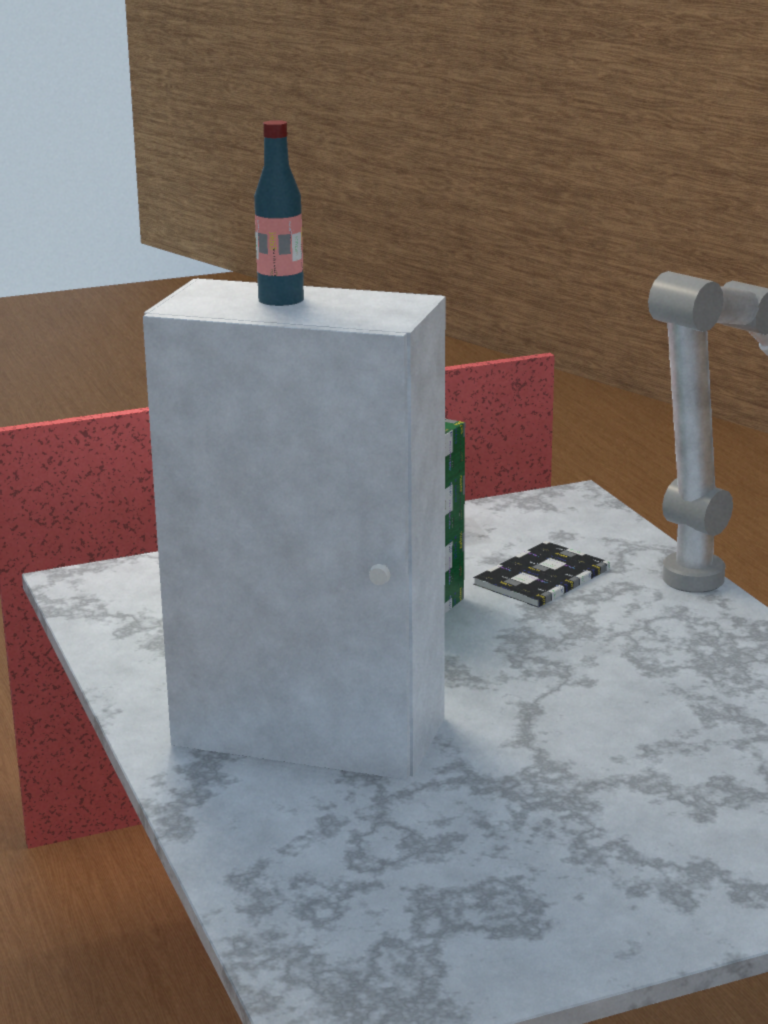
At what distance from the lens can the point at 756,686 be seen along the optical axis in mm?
2675

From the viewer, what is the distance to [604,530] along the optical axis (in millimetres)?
3225

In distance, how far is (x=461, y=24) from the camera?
20.092ft

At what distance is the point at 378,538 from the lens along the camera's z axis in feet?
7.575

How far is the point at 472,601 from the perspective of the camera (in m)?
2.958

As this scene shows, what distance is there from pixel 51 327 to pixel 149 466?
3.607 meters

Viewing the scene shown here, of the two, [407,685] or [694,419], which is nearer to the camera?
[407,685]

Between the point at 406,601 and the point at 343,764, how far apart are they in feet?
0.898

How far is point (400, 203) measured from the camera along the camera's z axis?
6.599m

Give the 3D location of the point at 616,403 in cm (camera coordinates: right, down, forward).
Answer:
(76.6, -35.7, 589.0)

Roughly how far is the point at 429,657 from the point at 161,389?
1.724ft

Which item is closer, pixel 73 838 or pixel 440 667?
pixel 440 667

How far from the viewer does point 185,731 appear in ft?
8.242

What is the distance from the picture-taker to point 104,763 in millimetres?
3495

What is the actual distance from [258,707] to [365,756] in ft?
0.532

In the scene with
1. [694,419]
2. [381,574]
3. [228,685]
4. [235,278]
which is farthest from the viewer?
[235,278]

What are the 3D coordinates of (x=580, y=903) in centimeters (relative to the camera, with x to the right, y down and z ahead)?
(23.9, 47.5, 217.2)
